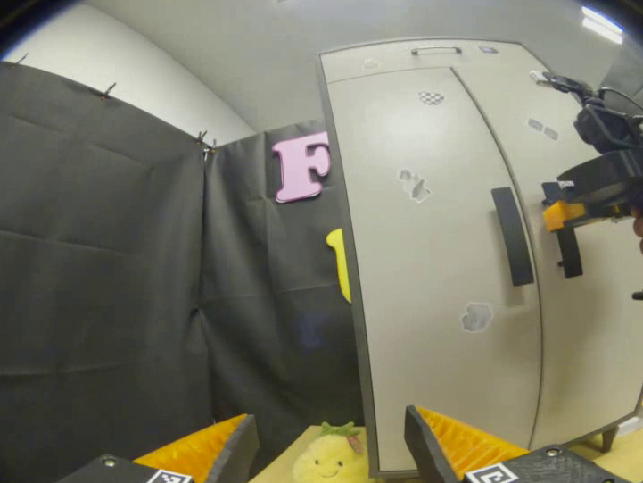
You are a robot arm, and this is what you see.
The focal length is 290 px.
Q: Is the spot at (347, 449) at a shallower depth than the spot at (177, 229)?
A. Yes
B. No
A: A.
Q: Depth reading at the spot at (298, 469)?
A. 23 centimeters
B. 60 centimeters
C. 37 centimeters
A: C.
Q: Estimate the distance from the camera to the spot at (123, 214).
A. 96 centimeters
B. 47 centimeters
A: A.
Q: Camera distance of the spot at (150, 345)?
A. 52 centimeters
B. 89 centimeters
A: B.
Q: Is distance camera to the spot at (282, 305) smaller than 81 centimeters?
A. No
B. Yes
A: A.
Q: How far does the camera sit from the spot at (109, 201)?
A. 91 centimeters
B. 49 centimeters
C. 15 centimeters
D. 27 centimeters
A: A.
